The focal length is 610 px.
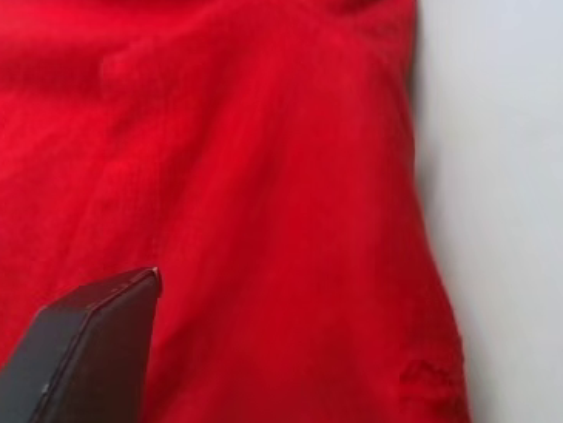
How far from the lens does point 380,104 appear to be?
12.4 centimetres

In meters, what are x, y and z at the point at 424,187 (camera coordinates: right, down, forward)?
(0.032, -0.005, 0.135)

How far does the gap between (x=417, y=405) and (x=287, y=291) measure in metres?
0.033

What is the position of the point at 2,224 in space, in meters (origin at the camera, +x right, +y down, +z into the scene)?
(-0.073, 0.003, 0.160)

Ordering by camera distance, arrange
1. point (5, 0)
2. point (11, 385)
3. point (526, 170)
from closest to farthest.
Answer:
point (11, 385), point (526, 170), point (5, 0)

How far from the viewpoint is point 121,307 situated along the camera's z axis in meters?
0.081

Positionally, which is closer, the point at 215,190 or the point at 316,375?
the point at 316,375

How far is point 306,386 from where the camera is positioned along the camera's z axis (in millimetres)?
98

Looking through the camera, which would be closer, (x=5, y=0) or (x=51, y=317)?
(x=51, y=317)

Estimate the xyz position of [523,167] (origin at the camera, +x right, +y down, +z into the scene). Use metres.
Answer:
(0.052, -0.009, 0.129)

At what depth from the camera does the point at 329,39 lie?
145 mm

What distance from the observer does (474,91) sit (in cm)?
14.6

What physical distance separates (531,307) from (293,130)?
62 mm

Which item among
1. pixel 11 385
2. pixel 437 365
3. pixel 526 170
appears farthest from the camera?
pixel 526 170

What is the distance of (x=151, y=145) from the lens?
0.147 meters

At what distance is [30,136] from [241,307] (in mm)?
100

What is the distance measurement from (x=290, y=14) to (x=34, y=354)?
0.367 ft

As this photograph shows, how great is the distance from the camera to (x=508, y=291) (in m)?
0.114

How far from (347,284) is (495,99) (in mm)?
68

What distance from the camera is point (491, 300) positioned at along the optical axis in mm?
114

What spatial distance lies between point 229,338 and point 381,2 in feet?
0.318

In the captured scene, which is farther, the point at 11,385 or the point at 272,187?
the point at 272,187

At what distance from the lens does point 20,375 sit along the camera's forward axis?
0.214ft
